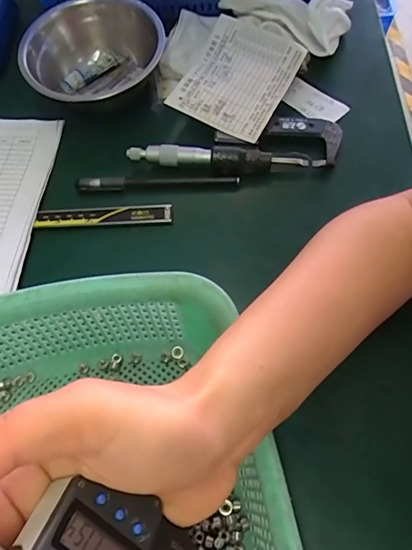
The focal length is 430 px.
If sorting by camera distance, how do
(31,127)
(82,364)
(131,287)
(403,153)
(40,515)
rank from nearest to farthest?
(40,515) < (131,287) < (82,364) < (403,153) < (31,127)

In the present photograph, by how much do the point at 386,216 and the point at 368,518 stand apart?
7.72 inches

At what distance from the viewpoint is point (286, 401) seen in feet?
0.64

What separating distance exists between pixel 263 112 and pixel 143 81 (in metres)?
0.12

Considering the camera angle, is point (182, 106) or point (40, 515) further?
point (182, 106)

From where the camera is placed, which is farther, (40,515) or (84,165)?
(84,165)

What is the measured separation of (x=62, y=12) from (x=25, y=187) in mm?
155

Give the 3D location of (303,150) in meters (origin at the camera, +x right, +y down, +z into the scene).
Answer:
(0.085, -0.109, 0.374)

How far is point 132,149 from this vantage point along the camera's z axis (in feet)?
1.19

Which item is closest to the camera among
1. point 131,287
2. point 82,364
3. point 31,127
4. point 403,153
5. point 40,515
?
point 40,515

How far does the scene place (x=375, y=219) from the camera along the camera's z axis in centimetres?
26.0

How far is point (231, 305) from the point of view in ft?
0.82

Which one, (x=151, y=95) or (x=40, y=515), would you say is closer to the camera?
(x=40, y=515)

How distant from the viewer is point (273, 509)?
20.9 centimetres

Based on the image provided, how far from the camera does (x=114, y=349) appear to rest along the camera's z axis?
30.8 cm

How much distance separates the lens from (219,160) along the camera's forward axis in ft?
1.17

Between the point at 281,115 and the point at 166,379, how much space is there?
24.7cm

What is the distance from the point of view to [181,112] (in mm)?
371

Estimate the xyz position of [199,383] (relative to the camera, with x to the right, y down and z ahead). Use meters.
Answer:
(-0.003, 0.044, 0.174)

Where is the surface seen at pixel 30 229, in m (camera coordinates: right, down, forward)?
(-0.146, -0.038, 0.355)

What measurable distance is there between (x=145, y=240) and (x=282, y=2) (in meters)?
0.25

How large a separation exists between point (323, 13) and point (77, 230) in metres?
0.29

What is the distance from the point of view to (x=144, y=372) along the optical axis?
0.30 meters
